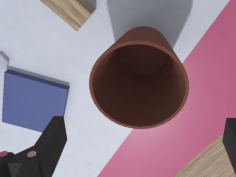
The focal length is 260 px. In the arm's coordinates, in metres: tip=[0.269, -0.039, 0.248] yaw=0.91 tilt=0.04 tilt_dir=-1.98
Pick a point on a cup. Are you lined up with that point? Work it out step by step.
Cup: at (139, 80)
Going straight down, the gripper lands at: (149, 50)
Error right in the image ≈ -0.011 m
Error up in the image ≈ -0.034 m
Image right, in the arm's axes = (cos(yaw), sin(yaw)) = (cos(0.91), sin(0.91)) = (0.614, 0.790)
Image up, in the arm's axes = (-sin(yaw), cos(yaw)) = (-0.790, 0.614)
Move = error right × image right + error up × image up = -0.011 × (0.614, 0.790) + (-0.034) × (-0.790, 0.614) = (0.020, -0.030) m
New position = tip + move = (0.269, -0.039) + (0.020, -0.030) = (0.289, -0.069) m
Length of the move = √(0.020² + (-0.030)²) = 0.036 m
Lined up (within 0.02 m)? 0.036 ≥ 0.02, so no
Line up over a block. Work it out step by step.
Block: at (70, 10)
Going straight down, the gripper lands at: (149, 50)
Error right in the image ≈ -0.082 m
Error up in the image ≈ 0.050 m
Image right, in the arm's axes = (cos(yaw), sin(yaw)) = (cos(0.91), sin(0.91)) = (0.614, 0.790)
Image up, in the arm's axes = (-sin(yaw), cos(yaw)) = (-0.790, 0.614)
Move = error right × image right + error up × image up = -0.082 × (0.614, 0.790) + 0.050 × (-0.790, 0.614) = (-0.090, -0.034) m
New position = tip + move = (0.269, -0.039) + (-0.090, -0.034) = (0.179, -0.073) m
Length of the move = √((-0.090)² + (-0.034)²) = 0.096 m
Already lined up (within 0.02 m)? 0.096 ≥ 0.02, so no
